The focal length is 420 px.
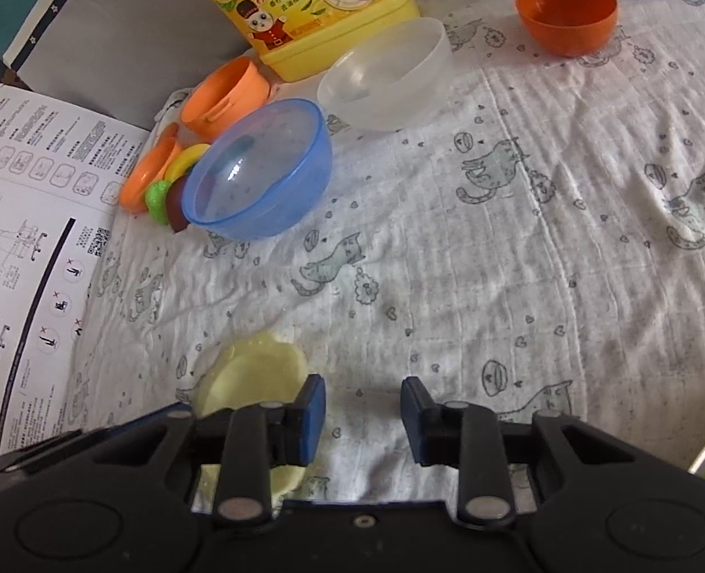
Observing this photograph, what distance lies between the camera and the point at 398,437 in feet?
0.543

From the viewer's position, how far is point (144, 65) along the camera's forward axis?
0.494m

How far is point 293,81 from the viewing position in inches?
13.92

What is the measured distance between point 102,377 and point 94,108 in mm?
500

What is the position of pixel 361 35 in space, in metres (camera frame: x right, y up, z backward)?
(0.006, 0.204, -0.300)

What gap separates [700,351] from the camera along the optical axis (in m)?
0.115

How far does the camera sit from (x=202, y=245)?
0.307m

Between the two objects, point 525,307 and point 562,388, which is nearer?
point 562,388

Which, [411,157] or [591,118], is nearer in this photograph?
[591,118]

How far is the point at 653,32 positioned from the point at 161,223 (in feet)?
1.364

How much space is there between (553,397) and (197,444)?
0.124 meters

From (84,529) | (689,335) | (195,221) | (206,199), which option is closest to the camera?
(84,529)

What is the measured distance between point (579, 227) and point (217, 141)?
0.773 feet

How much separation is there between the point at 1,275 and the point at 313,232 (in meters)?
0.452

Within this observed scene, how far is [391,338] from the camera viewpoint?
189 mm

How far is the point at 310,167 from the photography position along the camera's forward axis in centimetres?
21.8

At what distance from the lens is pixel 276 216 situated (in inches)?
8.90

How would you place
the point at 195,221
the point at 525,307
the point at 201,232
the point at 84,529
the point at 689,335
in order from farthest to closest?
the point at 201,232, the point at 195,221, the point at 525,307, the point at 689,335, the point at 84,529

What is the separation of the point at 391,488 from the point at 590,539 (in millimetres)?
123

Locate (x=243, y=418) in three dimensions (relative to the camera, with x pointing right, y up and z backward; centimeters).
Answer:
(-2.4, -2.9, -8.7)

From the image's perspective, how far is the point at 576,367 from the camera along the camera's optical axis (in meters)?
0.142

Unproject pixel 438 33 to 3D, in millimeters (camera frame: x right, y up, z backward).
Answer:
(52, 156, -222)
